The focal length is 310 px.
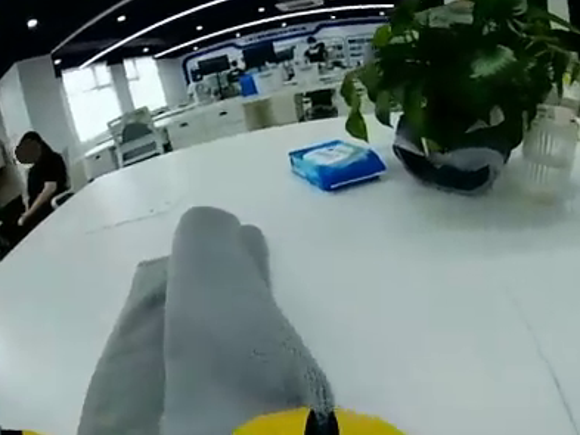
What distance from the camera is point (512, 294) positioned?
0.710 feet

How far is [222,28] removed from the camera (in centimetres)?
553.9

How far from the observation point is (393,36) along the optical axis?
1.243 ft

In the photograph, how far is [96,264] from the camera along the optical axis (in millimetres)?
437

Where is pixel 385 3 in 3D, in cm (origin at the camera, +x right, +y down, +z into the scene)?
(178.2, -445.7, 503.1)

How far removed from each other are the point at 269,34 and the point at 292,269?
22.242ft

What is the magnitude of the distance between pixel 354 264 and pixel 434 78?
0.779 feet

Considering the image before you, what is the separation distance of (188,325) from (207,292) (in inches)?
1.21

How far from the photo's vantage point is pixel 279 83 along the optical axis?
9.745 feet

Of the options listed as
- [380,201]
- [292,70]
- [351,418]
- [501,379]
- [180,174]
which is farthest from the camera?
[292,70]

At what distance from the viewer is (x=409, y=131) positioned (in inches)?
15.06

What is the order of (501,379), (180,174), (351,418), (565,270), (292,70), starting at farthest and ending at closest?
(292,70) > (180,174) > (565,270) > (501,379) > (351,418)

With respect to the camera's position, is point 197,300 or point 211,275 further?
point 211,275

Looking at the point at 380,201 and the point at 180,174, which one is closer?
the point at 380,201

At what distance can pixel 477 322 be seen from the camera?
0.667 feet

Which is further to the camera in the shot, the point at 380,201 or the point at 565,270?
the point at 380,201

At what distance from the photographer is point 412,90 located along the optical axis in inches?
13.29

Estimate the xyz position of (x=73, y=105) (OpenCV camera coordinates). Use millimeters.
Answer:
(-3608, -2006, 4031)

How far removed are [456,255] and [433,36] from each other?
26.6cm

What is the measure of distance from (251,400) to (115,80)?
6.616 meters

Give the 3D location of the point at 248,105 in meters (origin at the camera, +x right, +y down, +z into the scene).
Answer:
(-0.383, -1.027, 2.692)

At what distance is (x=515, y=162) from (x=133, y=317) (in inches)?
25.82

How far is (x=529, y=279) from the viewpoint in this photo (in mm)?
226
